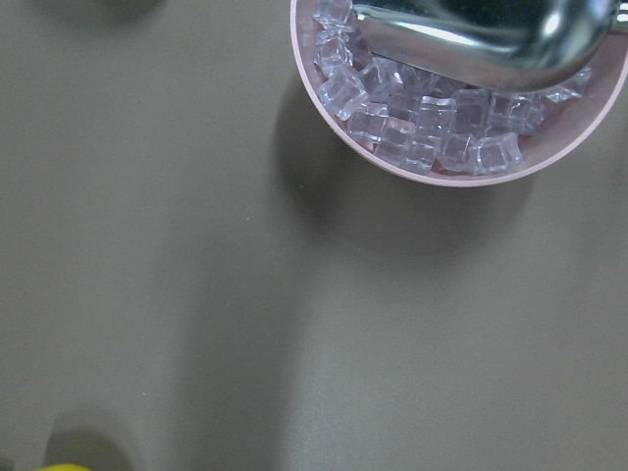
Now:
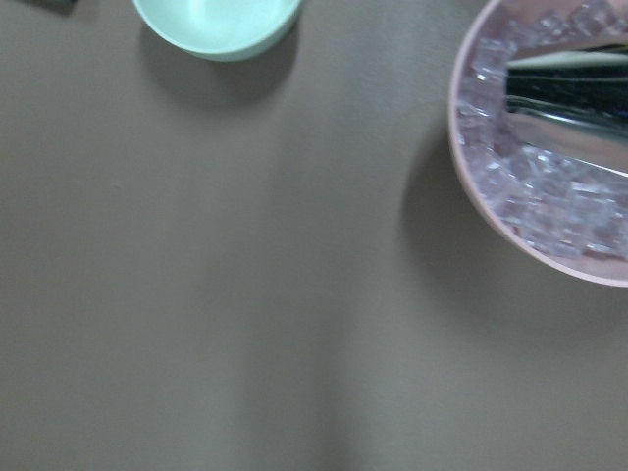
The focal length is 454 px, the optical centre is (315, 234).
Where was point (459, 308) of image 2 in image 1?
[329, 231]
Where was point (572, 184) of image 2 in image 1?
[422, 99]
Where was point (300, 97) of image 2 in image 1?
[179, 19]
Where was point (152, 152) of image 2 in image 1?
[27, 71]
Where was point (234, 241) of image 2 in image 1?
[107, 163]
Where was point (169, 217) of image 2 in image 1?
[42, 137]
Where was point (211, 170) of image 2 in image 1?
[87, 90]
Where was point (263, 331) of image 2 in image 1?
[135, 252]
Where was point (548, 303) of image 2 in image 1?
[414, 227]
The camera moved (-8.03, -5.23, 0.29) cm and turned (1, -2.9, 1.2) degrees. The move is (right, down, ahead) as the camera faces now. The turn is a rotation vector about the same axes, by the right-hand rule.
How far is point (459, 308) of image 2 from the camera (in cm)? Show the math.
In image 1: (329, 231)
Lens distortion: small
Corrected for the turn = (329, 231) rotated by (-1, 2.9, -1.2) degrees = (352, 238)
Disparity in x = 352 - 459 = -107 px
Pixels from centre = 352 - 315 = 37 px
Depth = (focal length · move right - pixels from centre · move ahead) / disparity = (454 · (-8.03) - 37 · 0.29) / (-107) = (-3645.62 - 10.73) / (-107) = -3656.35 / (-107) = 34.2 cm
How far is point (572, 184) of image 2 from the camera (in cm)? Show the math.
In image 1: (422, 99)
Lens distortion: small
Corrected for the turn = (422, 99) rotated by (-1, 2.9, -1.2) degrees = (443, 103)
Disparity in x = 443 - 572 = -129 px
Pixels from centre = 443 - 315 = 128 px
Depth = (focal length · move right - pixels from centre · move ahead) / disparity = (454 · (-8.03) - 128 · 0.29) / (-129) = (-3645.62 - 37.12) / (-129) = -3682.74 / (-129) = 28.5 cm
